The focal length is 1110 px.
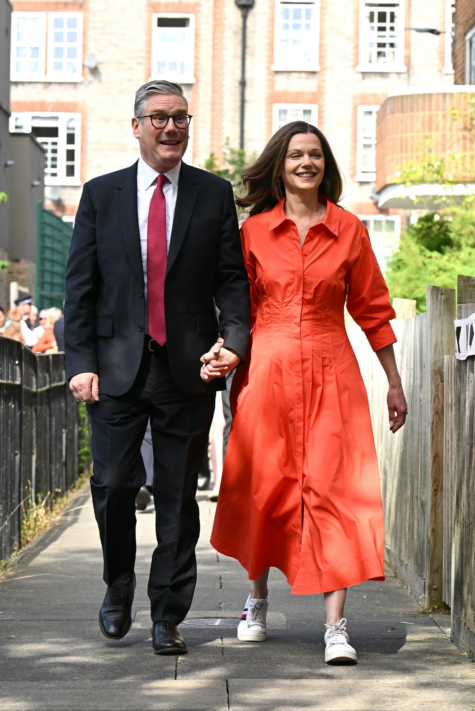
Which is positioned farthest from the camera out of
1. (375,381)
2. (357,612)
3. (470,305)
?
(375,381)

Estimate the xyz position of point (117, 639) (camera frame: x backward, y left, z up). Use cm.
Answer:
(-449, 49, -115)

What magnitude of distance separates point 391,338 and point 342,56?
32.0 metres

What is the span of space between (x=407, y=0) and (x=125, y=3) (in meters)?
9.06

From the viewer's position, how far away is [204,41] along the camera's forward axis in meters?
35.2

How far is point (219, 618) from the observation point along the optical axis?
16.7 feet

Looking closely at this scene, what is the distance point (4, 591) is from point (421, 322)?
2.56 meters

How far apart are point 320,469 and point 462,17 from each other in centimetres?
1780

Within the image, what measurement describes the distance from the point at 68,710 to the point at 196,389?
1412 millimetres

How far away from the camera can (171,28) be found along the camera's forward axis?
116ft

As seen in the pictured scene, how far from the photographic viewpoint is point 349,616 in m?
5.27

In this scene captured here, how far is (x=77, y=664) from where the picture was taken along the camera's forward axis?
417cm

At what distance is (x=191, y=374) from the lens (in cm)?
445

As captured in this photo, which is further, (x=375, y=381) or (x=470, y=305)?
(x=375, y=381)

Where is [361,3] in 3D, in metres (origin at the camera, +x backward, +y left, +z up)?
(-35.41, -3.95, 11.27)

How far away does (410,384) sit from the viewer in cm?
587

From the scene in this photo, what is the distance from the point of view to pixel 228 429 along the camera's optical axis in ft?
29.8

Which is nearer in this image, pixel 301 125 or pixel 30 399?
pixel 301 125

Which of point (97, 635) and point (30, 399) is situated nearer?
point (97, 635)

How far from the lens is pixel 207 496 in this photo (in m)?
9.96

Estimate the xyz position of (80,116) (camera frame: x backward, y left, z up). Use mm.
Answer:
(-35812, 5082, 7737)

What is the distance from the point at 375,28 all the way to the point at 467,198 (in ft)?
73.4

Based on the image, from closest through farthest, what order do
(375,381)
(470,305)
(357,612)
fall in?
(470,305), (357,612), (375,381)
